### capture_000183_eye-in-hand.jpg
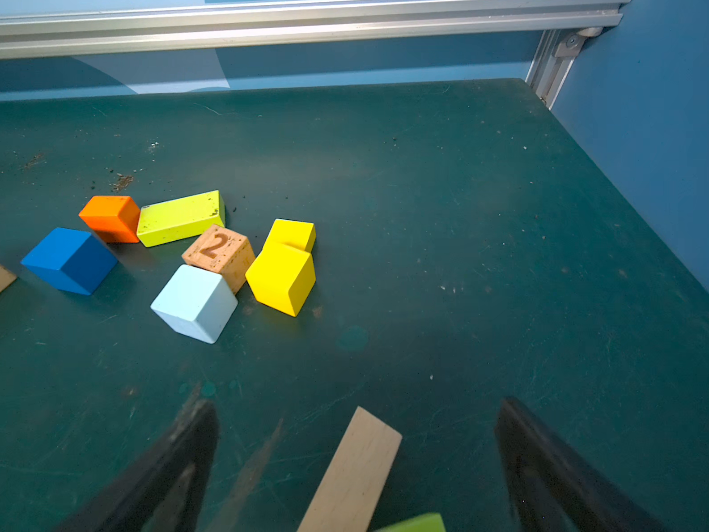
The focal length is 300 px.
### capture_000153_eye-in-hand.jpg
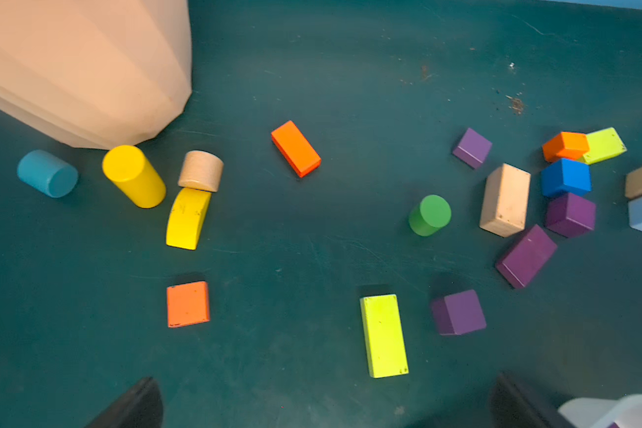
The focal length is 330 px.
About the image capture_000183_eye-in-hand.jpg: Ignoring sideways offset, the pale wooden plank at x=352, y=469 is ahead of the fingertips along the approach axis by 17 mm.
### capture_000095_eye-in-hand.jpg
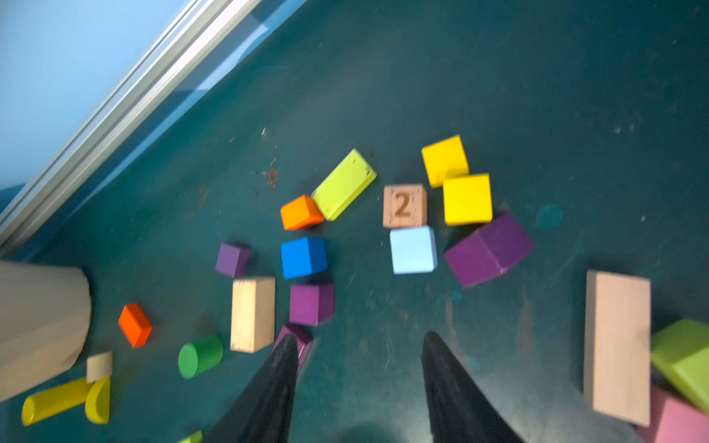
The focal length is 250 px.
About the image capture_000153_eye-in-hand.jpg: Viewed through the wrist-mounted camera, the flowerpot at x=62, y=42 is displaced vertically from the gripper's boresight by 75 mm up.
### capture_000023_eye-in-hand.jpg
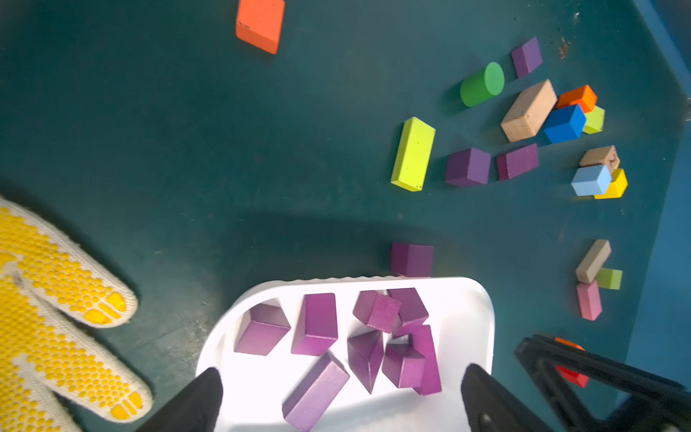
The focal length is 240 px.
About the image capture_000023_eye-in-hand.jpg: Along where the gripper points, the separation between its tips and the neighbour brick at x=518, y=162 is 236 mm.
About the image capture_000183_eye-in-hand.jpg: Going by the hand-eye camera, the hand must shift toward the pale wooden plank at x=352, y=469 down.
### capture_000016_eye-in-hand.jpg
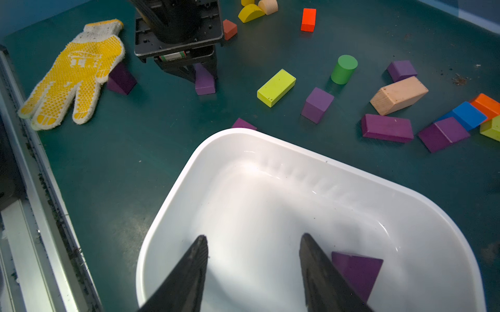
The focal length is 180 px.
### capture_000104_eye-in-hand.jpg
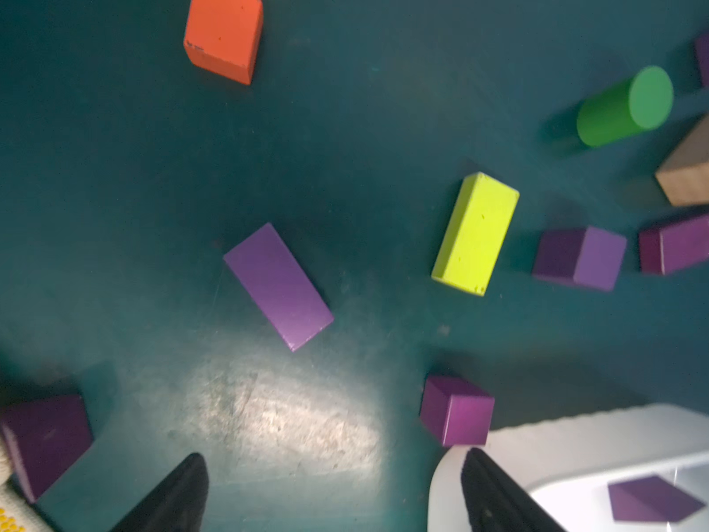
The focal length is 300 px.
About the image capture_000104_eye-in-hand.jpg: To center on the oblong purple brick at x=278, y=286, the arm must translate left.
